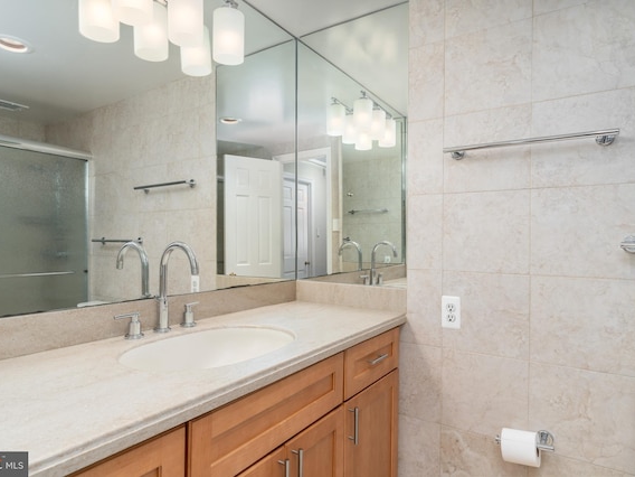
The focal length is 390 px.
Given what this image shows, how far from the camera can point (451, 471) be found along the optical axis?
1.67 meters

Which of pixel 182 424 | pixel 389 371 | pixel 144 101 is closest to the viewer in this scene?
pixel 182 424

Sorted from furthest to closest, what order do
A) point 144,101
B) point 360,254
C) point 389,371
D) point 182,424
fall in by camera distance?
1. point 360,254
2. point 389,371
3. point 144,101
4. point 182,424

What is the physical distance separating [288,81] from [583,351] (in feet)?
6.26

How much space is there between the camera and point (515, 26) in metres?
1.54

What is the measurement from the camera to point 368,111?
80.0 inches

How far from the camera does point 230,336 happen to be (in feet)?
4.88

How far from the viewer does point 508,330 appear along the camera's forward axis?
156cm

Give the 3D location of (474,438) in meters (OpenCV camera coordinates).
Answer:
(0.65, 0.82, 1.62)

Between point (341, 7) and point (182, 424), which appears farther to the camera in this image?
point (341, 7)

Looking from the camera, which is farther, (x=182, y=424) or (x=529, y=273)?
(x=529, y=273)

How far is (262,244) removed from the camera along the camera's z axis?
210 cm

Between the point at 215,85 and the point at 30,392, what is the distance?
1402mm

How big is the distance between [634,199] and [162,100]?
1722mm

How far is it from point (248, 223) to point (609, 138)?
155cm

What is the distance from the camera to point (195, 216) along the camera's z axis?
1636 mm

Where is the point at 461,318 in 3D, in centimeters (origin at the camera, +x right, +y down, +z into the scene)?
(60, 33, 165)

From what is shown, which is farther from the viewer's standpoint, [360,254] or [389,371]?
[360,254]

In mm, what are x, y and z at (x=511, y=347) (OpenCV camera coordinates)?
(763, 429, 1554)

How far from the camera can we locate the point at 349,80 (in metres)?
2.16

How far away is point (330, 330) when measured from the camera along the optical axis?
4.66 feet

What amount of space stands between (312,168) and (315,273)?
1.96 feet

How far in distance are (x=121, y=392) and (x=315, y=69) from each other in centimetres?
198
